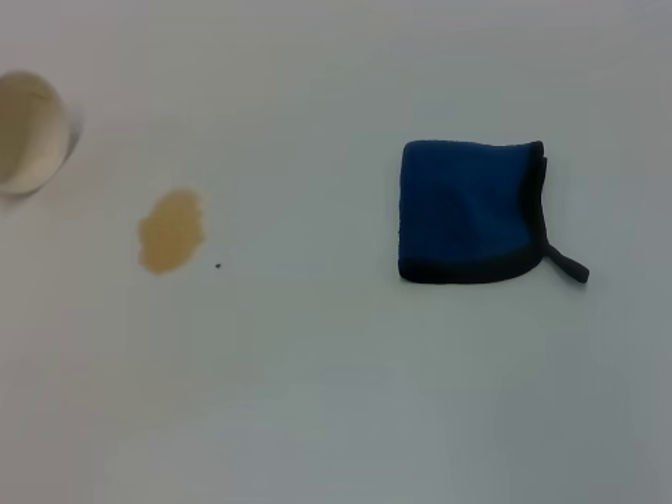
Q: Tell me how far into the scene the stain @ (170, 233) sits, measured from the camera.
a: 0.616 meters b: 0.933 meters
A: a
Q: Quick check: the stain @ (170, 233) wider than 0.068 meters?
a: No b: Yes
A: a
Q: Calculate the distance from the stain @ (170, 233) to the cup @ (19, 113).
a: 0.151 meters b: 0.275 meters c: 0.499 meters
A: a
